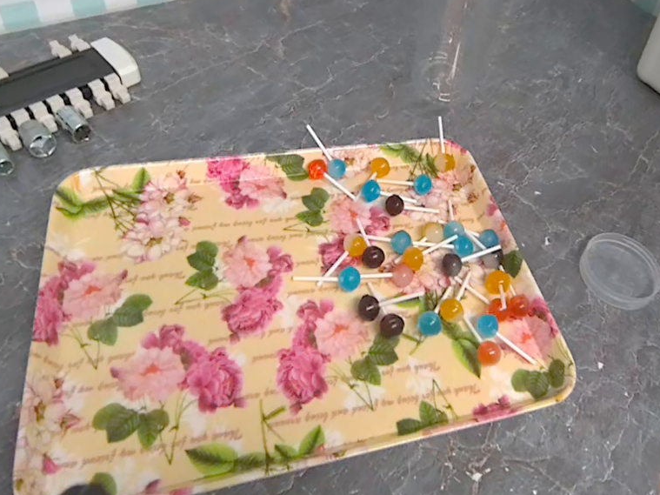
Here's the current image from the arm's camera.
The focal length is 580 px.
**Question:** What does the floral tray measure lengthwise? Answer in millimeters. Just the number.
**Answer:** 299

